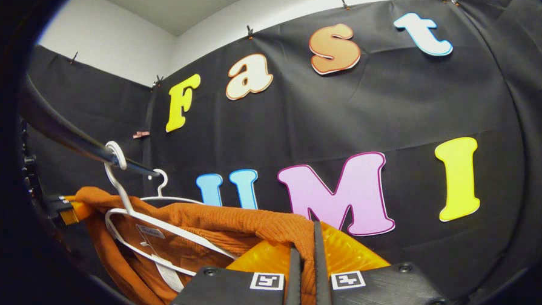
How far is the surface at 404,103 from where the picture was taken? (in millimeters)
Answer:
It's about 470 millimeters away.
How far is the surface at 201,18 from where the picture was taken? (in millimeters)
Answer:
It's about 1710 millimeters away.
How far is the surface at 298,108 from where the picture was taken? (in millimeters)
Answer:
It's about 636 millimeters away.
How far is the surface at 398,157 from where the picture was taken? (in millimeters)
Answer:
It's about 464 millimeters away.
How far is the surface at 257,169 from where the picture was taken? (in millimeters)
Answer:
It's about 691 millimeters away.
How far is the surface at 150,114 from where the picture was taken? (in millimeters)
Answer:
It's about 1084 millimeters away.
